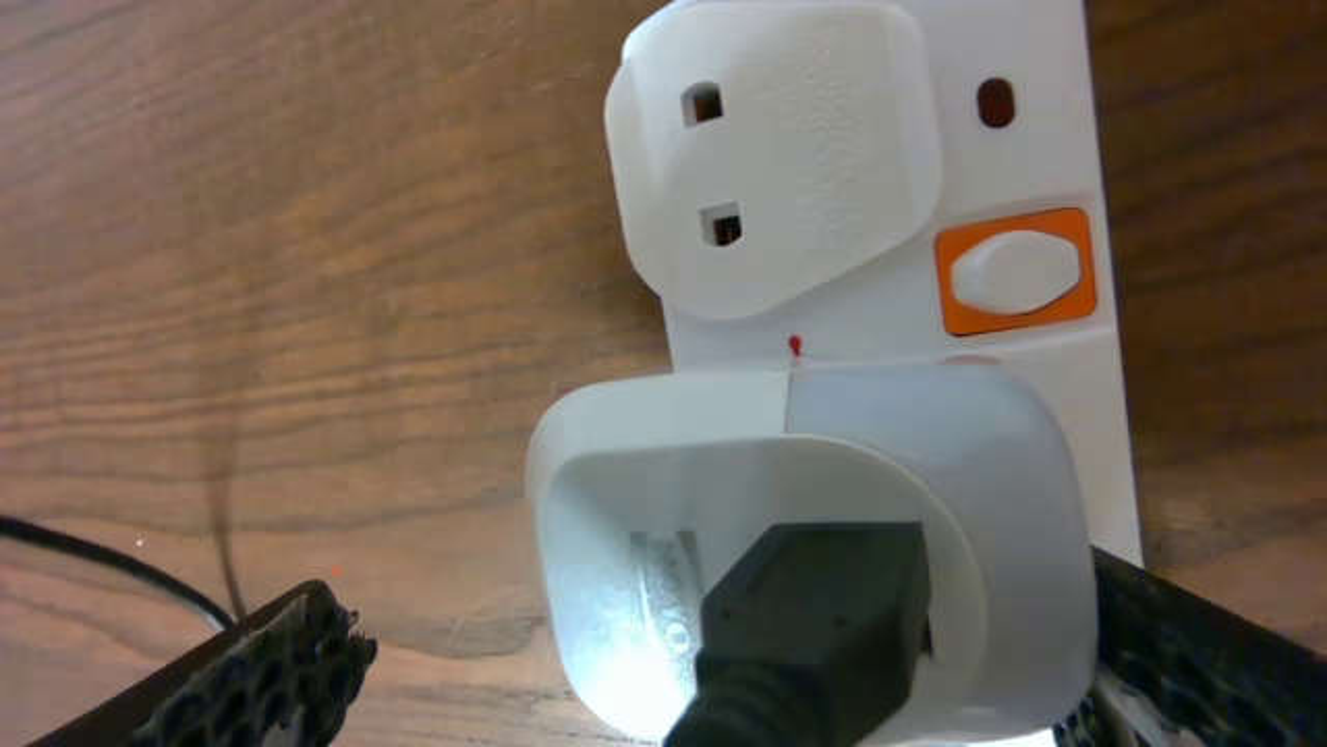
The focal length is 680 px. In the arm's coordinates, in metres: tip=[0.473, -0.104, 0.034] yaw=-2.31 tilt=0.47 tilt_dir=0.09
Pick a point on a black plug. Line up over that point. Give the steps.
Black plug: pixel (813, 613)
Where the gripper would land: (655, 617)
Error right in the image ~ 0.026 m
Error up in the image ~ 0.021 m
Image right, in the arm's axes = (cos(yaw), sin(yaw)) = (cos(-2.31), sin(-2.31)) = (-0.674, -0.739)
Image up, in the arm's axes = (-sin(yaw), cos(yaw)) = (0.739, -0.674)
Move = error right * image right + error up * image up = 0.026 * (-0.674, -0.739) + 0.021 * (0.739, -0.674) = (-0.002, -0.033) m
Goal = tip + move = (0.473, -0.104) + (-0.002, -0.033) = (0.471, -0.137) m
Distance to move = sqrt((-0.002)**2 + (-0.033)**2) = 0.033 m
Lined up before the move (within 0.02 m)? 0.033 >= 0.02, so no
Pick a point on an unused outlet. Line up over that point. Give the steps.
Unused outlet: pixel (720, 220)
Where the gripper would land: (655, 617)
Error right in the image ~ 0.002 m
Error up in the image ~ 0.057 m
Image right, in the arm's axes = (cos(yaw), sin(yaw)) = (cos(-2.31), sin(-2.31)) = (-0.674, -0.739)
Image up, in the arm's axes = (-sin(yaw), cos(yaw)) = (0.739, -0.674)
Move = error right * image right + error up * image up = 0.002 * (-0.674, -0.739) + 0.057 * (0.739, -0.674) = (0.041, -0.040) m
Goal = tip + move = (0.473, -0.104) + (0.041, -0.040) = (0.514, -0.144) m
Distance to move = sqrt(0.041**2 + (-0.040)**2) = 0.057 m
Lined up before the move (within 0.02 m)? 0.057 >= 0.02, so no
